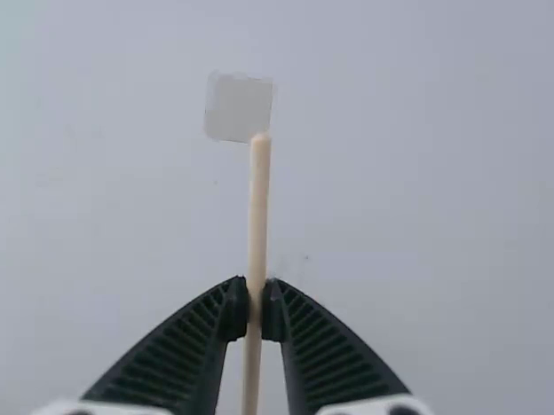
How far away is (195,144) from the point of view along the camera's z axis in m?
0.366

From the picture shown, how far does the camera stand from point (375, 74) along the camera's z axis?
13.83 inches

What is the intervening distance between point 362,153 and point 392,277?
0.415ft

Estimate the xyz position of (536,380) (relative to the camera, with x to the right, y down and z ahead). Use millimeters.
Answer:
(276, 185, 419)

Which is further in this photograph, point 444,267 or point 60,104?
point 444,267

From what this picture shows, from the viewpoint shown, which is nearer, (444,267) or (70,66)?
(70,66)

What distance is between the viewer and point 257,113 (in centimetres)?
36.0

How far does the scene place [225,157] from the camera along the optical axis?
36.8cm

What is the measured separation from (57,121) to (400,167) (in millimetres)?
313

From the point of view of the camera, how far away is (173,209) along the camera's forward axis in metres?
0.378

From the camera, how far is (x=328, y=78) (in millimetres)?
352

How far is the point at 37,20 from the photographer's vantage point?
1.121 feet

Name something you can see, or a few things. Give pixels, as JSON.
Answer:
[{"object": "chopstick", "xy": [257, 209]}]

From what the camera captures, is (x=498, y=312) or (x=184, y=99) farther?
(x=498, y=312)

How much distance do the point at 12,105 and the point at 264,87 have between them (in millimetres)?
221

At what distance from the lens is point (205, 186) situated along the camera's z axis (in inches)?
14.70

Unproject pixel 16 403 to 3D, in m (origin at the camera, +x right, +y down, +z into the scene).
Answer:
(-0.274, 0.207, 0.422)

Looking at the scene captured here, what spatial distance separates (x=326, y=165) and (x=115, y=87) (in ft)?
0.650
